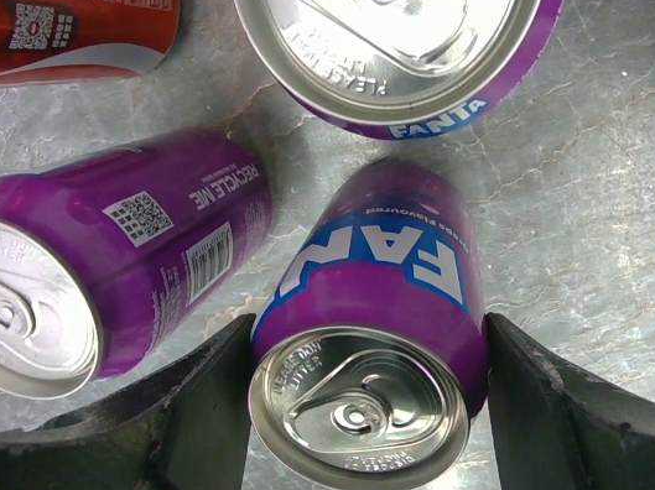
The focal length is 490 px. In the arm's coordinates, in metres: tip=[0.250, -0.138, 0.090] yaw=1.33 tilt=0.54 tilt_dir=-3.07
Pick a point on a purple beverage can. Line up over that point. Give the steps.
Purple beverage can: at (100, 250)
Where the gripper would land: (371, 324)
Error right in the image ≈ -0.063 m
Error up in the image ≈ 0.031 m
Image right, in the arm's axes = (cos(yaw), sin(yaw)) = (cos(1.33), sin(1.33)) = (0.238, 0.971)
Image up, in the arm's axes = (-sin(yaw), cos(yaw)) = (-0.971, 0.238)
Move = error right × image right + error up × image up = -0.063 × (0.238, 0.971) + 0.031 × (-0.971, 0.238) = (-0.045, -0.054) m
Goal = tip + move = (0.250, -0.138) + (-0.045, -0.054) = (0.205, -0.192) m
Distance to move = √((-0.045)² + (-0.054)²) = 0.070 m
Lined up before the move (within 0.02 m)? 0.070 ≥ 0.02, so no
